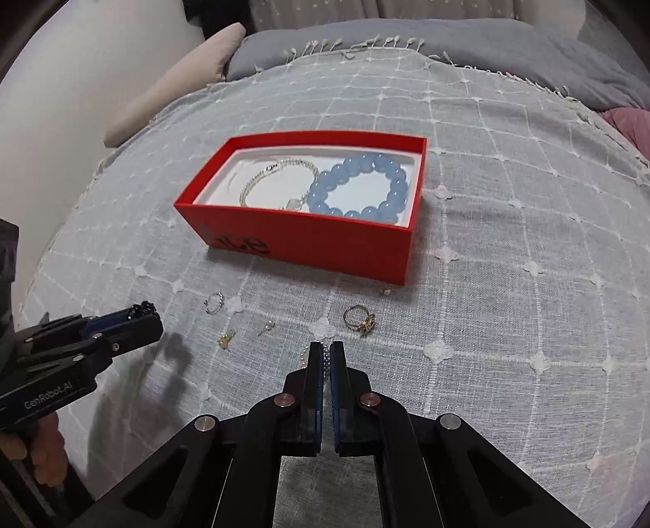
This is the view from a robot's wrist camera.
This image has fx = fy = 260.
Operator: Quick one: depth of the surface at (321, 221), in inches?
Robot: 5.3
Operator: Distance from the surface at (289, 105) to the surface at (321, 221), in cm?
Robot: 34.3
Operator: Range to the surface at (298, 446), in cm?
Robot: 5.8
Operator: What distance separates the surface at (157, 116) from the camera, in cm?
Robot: 60.6
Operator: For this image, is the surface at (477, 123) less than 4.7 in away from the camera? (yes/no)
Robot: No
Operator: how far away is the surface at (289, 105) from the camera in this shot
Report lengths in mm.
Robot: 370
